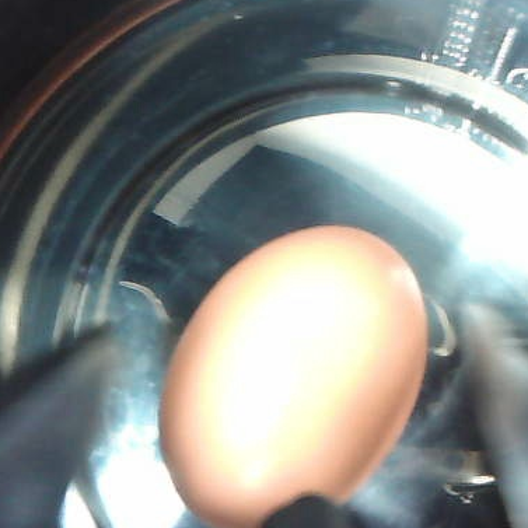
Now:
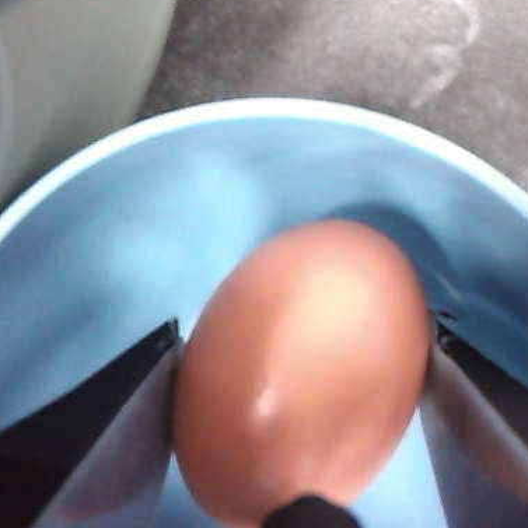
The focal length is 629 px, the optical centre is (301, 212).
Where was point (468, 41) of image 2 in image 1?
out of view
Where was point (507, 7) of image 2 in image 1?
out of view
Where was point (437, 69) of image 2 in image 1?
out of view
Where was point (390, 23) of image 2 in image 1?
out of view
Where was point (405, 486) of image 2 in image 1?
out of view
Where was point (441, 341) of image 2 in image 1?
on the gripper
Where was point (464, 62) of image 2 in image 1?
out of view
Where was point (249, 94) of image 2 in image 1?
out of view
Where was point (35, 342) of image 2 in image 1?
out of view
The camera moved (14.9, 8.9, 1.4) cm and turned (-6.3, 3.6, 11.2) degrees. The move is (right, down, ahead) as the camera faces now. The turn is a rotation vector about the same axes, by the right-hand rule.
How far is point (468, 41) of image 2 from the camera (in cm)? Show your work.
Same point in image 1: out of view, so can't triangulate
Depth ≈ 15.2 cm
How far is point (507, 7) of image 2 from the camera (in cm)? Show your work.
Same point in image 1: out of view, so can't triangulate
Depth ≈ 15.2 cm
